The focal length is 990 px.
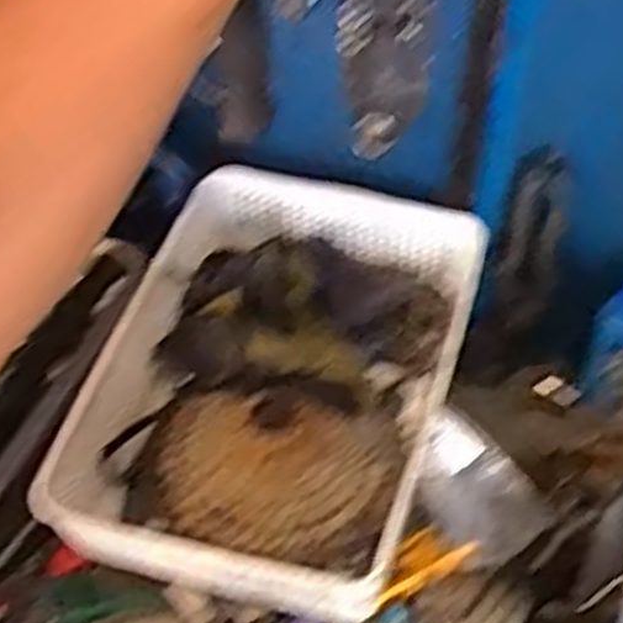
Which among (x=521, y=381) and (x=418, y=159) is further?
(x=521, y=381)

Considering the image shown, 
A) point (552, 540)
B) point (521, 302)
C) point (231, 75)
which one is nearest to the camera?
point (231, 75)

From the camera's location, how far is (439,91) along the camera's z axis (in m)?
0.76

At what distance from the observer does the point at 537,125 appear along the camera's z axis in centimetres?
75.7

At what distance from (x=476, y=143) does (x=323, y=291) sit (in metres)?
0.17

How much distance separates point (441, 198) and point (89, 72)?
21.60 inches

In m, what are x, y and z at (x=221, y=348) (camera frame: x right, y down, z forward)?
(-0.067, 0.028, 0.752)

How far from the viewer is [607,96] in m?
0.73

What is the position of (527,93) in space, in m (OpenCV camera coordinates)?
(0.166, -0.168, 0.742)

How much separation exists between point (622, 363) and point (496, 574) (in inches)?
8.50

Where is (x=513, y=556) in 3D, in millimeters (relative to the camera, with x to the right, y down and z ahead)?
(155, 188, 757)

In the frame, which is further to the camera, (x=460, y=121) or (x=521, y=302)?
(x=521, y=302)

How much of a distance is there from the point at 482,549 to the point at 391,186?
0.977ft

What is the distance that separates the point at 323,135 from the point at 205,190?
112 millimetres

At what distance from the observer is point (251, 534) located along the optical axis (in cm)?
69.1

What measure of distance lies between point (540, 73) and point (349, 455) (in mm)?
320

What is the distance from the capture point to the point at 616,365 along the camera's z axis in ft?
2.75

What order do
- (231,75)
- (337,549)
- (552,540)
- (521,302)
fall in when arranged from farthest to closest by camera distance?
(521,302), (552,540), (337,549), (231,75)

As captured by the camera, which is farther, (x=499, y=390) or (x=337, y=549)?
(x=499, y=390)

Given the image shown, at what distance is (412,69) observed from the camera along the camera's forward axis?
2.462 ft

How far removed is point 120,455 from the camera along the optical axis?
0.77 m

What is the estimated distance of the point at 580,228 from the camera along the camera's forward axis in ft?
2.62

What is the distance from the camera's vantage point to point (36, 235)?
0.979ft
